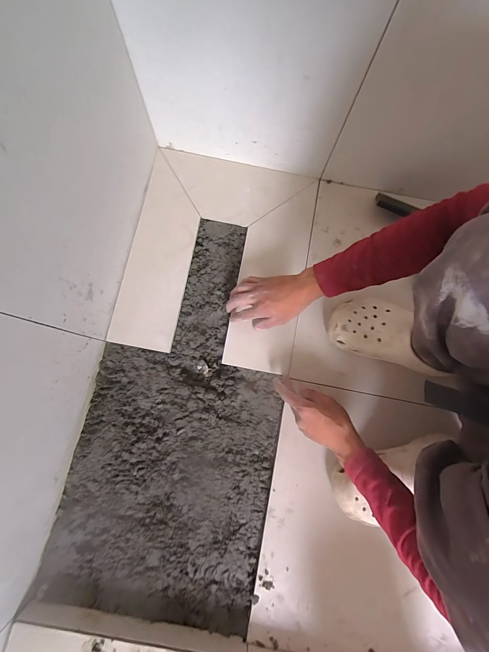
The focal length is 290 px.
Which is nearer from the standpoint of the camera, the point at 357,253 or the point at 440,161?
the point at 357,253

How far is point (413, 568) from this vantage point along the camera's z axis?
1.151ft

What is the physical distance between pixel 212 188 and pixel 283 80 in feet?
0.744

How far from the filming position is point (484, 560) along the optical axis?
17.5cm

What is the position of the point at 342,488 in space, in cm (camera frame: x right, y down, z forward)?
(16.1, 26.8, 48.2)

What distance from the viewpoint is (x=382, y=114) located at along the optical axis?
49.0 centimetres

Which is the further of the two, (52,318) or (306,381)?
(306,381)

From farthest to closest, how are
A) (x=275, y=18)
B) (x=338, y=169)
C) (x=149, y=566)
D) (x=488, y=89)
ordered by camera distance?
(x=338, y=169), (x=149, y=566), (x=488, y=89), (x=275, y=18)

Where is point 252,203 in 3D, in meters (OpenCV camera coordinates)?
(0.017, -0.257, 0.612)

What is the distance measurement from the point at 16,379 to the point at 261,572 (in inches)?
19.22

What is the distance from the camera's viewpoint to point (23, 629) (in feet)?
1.426

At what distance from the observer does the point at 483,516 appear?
197mm

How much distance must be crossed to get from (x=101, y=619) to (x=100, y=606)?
22 mm

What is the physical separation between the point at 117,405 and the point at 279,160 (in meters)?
0.576

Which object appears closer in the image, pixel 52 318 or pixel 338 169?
pixel 52 318

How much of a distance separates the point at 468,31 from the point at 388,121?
5.33 inches

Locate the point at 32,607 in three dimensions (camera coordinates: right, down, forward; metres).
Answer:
(-0.336, 0.445, 0.463)

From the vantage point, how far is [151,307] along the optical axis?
0.573 m

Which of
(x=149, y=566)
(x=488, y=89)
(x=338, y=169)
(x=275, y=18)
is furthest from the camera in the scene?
(x=338, y=169)

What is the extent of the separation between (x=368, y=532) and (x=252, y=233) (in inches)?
23.40

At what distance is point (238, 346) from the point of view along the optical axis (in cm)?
56.1

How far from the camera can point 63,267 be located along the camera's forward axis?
40.7 centimetres

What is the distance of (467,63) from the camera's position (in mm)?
405
